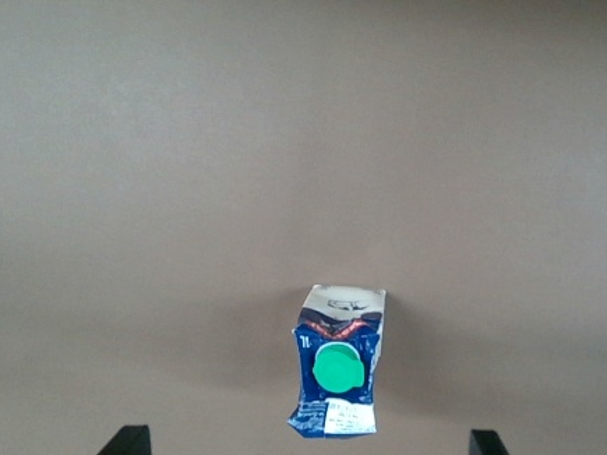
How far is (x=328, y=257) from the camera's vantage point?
0.554 metres

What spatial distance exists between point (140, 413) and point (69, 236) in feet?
0.673

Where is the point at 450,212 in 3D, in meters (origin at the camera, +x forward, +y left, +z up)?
(0.533, -0.147, 0.015)

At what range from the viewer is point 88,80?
58.0cm

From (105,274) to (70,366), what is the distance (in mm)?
111

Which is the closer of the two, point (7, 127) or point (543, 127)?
point (543, 127)

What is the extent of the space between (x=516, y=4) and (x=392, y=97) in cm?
14.8

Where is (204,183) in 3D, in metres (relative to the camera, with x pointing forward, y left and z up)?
(0.569, 0.101, 0.045)

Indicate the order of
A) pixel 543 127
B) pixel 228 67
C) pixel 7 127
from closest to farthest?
1. pixel 543 127
2. pixel 228 67
3. pixel 7 127

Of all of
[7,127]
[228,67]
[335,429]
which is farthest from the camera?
[7,127]

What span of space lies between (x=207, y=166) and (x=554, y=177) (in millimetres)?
350

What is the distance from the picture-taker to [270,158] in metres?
0.557

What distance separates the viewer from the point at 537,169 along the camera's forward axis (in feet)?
1.700

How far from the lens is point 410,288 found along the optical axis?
1.783 ft

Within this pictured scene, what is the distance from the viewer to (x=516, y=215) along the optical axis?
52.4cm

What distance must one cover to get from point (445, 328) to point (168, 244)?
0.988 ft

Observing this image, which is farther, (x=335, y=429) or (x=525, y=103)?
(x=525, y=103)

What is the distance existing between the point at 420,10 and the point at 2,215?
1.592 ft

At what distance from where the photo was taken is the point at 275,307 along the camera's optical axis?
1.855 ft

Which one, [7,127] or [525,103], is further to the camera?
[7,127]

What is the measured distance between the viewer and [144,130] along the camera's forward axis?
1.885ft

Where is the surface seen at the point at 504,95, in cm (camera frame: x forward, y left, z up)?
(51.9, -19.7, 13.0)

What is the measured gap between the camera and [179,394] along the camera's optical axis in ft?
1.925
